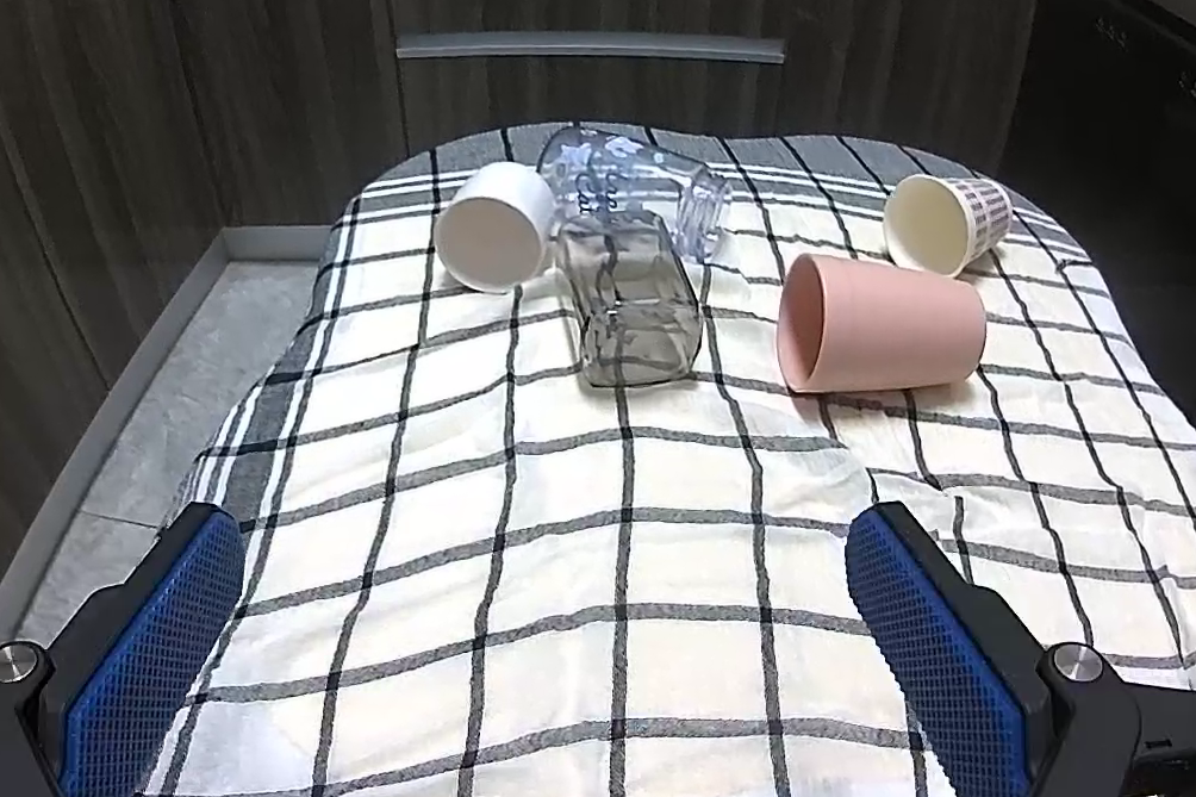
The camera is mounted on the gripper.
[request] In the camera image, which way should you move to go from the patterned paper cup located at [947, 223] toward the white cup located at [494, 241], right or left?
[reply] left
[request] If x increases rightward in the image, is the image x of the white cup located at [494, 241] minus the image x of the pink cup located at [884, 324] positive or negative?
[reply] negative
